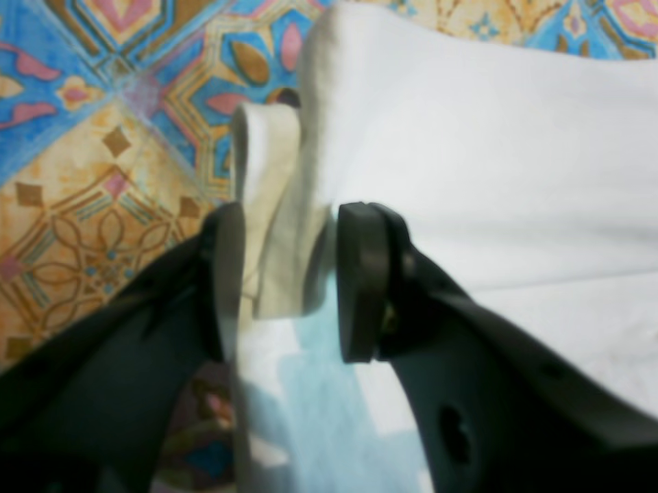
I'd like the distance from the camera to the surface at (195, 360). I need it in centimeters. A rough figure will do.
about 9 cm
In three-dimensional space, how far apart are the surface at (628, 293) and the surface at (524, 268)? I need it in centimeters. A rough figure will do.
about 5 cm
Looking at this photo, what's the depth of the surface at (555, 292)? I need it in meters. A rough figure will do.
about 0.15 m
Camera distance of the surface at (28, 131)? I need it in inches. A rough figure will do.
about 5 in
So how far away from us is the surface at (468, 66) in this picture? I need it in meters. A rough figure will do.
about 0.14 m
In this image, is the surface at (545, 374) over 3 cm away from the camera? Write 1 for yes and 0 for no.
1
